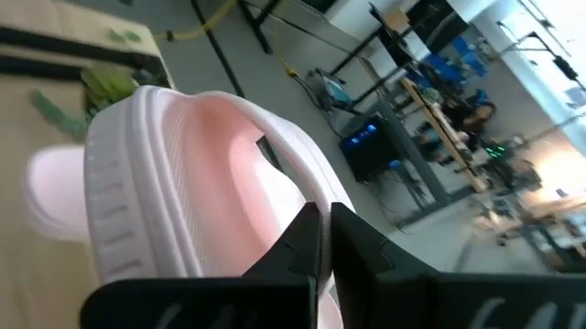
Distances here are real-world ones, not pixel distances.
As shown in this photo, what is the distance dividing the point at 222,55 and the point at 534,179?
13.590 ft

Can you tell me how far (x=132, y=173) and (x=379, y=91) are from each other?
10.877ft

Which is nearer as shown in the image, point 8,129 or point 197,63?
point 8,129

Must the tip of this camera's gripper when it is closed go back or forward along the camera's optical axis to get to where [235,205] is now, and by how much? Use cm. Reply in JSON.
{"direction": "forward", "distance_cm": 3.6}

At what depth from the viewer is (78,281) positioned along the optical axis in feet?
1.100

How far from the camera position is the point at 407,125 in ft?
9.602

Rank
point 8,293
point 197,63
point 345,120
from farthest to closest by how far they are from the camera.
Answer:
point 345,120, point 197,63, point 8,293

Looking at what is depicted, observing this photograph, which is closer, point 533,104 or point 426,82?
point 426,82

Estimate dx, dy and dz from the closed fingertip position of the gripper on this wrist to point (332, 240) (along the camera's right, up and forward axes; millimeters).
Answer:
(0, -5, -18)

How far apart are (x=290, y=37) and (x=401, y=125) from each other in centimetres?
181.1

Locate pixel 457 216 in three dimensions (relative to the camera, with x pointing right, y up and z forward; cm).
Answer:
(221.2, -72.2, 413.2)

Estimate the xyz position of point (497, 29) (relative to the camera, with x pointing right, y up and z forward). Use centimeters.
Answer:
(243.7, 166.3, 361.1)

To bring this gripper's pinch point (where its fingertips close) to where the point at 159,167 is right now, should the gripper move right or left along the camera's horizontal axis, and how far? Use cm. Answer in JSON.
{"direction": "left", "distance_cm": 5.7}

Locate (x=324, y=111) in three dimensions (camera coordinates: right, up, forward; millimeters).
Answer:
(271, 575, 3181)

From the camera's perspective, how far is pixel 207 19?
2.572 meters

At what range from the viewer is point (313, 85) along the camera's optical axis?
10.867 ft

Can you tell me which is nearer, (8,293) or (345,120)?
(8,293)

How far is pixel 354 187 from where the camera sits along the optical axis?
2728 mm

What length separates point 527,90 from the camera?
3.601 metres

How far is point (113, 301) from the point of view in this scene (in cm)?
3.5

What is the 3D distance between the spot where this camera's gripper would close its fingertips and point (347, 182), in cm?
262.1

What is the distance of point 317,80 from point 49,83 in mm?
3125

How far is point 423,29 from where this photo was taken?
9.125ft

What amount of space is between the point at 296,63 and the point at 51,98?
3086 mm

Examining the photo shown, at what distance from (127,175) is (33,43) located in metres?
0.515

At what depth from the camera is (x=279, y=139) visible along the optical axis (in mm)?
109

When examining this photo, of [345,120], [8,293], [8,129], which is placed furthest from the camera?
[345,120]
